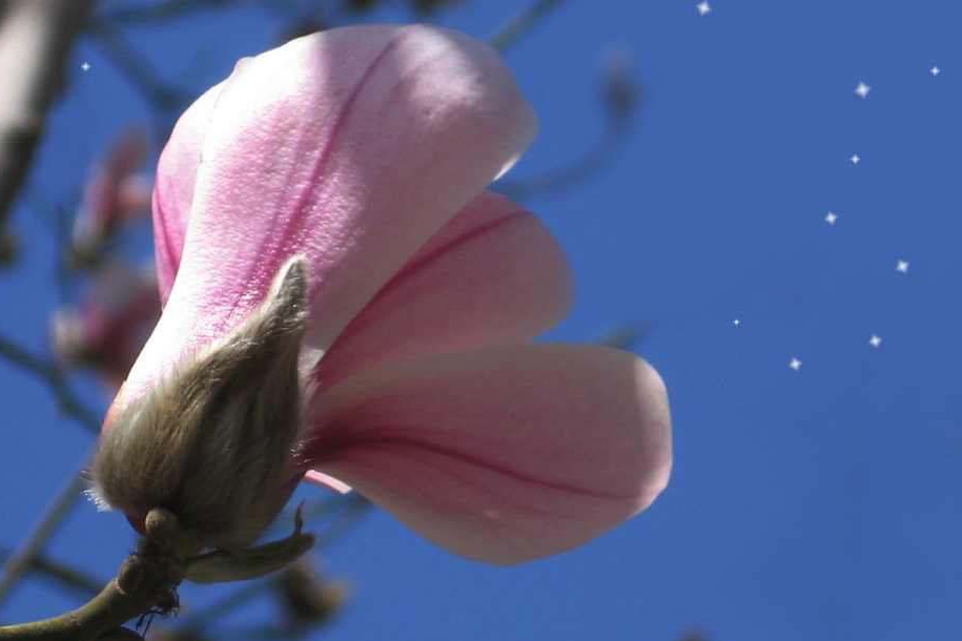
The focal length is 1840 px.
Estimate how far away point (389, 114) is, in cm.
21.5
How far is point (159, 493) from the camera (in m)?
0.206
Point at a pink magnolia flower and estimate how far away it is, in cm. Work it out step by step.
Location: (394, 302)
Opposite edges: (227, 82), (575, 546)
Size in the image = sqrt((575 - 227)^2 + (546 - 82)^2) = 580 px
Real size: about 7.0 cm
Distance from the camera = focal length * real size / size in the image = 1840 * 7.0 / 580 = 22.2 cm
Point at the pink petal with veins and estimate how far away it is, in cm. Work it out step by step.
Location: (329, 174)
Opposite edges: (116, 400), (494, 52)
Size in the image = sqrt((494 - 116)^2 + (400 - 52)^2) = 514 px
Real size: about 6.0 cm
Distance from the camera = focal length * real size / size in the image = 1840 * 6.0 / 514 = 21.5 cm
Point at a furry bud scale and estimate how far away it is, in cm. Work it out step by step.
Location: (216, 429)
Opposite edges: (143, 517), (304, 262)
Size in the image = sqrt((304 - 143)^2 + (517 - 262)^2) = 302 px
Real size: about 3.4 cm
Distance from the camera = focal length * real size / size in the image = 1840 * 3.4 / 302 = 20.7 cm
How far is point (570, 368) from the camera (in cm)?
22.3
